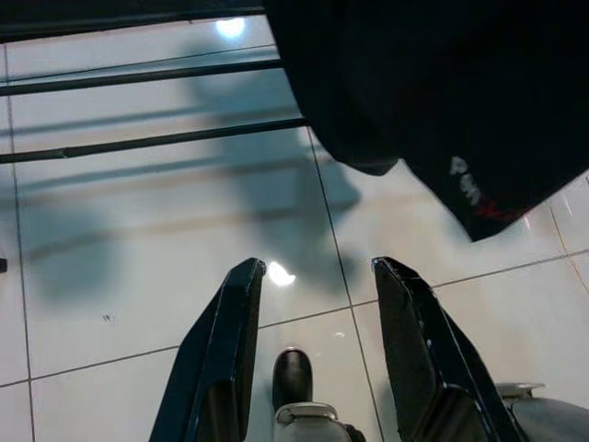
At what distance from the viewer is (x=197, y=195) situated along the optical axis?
29.94 inches

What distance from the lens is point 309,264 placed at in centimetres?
72.9

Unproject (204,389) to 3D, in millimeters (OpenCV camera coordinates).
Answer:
(-17, 31, 67)

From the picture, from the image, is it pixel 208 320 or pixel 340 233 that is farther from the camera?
pixel 340 233

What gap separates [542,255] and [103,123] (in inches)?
38.22

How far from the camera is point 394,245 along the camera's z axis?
2.454 feet

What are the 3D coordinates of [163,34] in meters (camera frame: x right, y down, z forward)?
(-0.301, -0.420, 0.817)

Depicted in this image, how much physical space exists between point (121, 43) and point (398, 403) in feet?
3.044

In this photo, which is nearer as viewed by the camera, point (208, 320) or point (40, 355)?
point (208, 320)

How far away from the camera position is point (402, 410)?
0.086 m

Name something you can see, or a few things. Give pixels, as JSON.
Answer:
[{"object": "white floor tiles", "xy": [139, 231]}]

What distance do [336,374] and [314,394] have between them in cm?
5.4

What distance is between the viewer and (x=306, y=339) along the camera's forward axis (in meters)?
0.695

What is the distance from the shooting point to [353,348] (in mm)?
696

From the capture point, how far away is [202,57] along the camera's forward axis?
82.9cm

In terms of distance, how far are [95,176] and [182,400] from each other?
794 millimetres

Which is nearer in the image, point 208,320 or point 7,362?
point 208,320

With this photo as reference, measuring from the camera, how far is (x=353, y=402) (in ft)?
2.213
